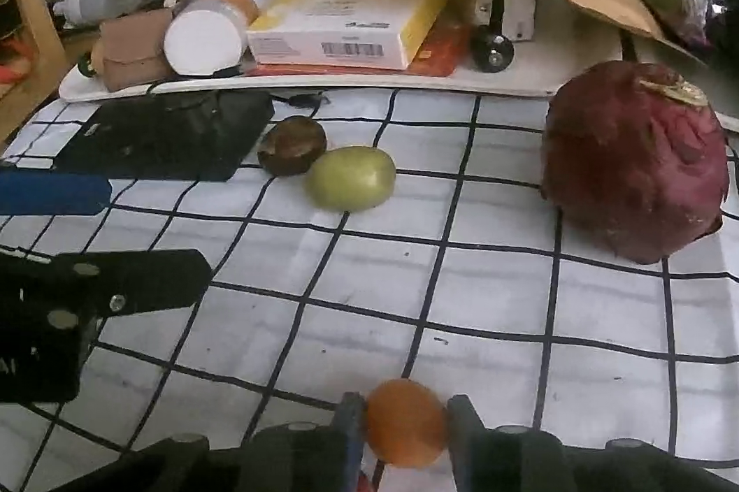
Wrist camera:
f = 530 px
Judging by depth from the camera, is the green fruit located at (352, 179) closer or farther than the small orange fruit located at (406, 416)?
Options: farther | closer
farther
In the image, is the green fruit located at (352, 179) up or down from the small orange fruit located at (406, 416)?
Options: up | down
up
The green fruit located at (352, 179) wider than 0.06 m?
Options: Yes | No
No
